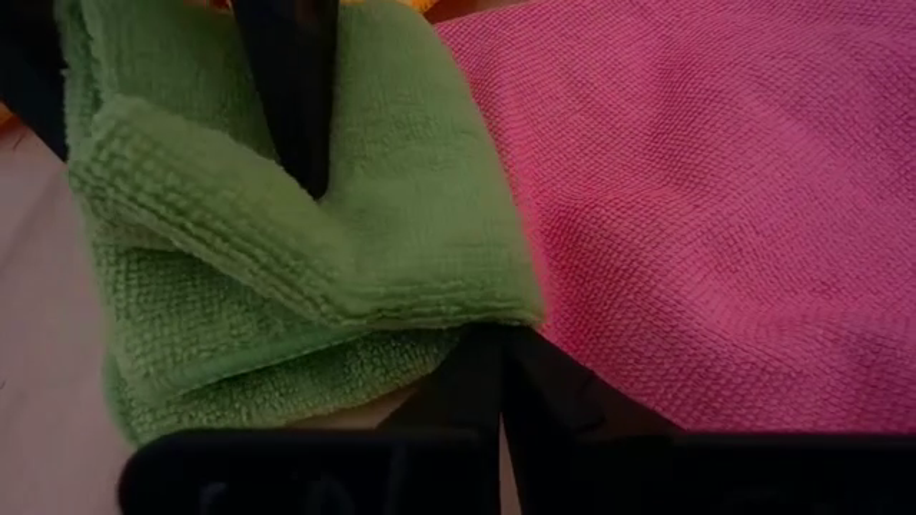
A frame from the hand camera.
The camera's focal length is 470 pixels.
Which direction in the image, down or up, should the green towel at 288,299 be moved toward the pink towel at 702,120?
up
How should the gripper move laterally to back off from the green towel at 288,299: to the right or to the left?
right
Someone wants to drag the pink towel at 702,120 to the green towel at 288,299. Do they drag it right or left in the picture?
left
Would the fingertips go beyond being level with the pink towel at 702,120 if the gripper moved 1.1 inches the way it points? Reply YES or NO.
NO
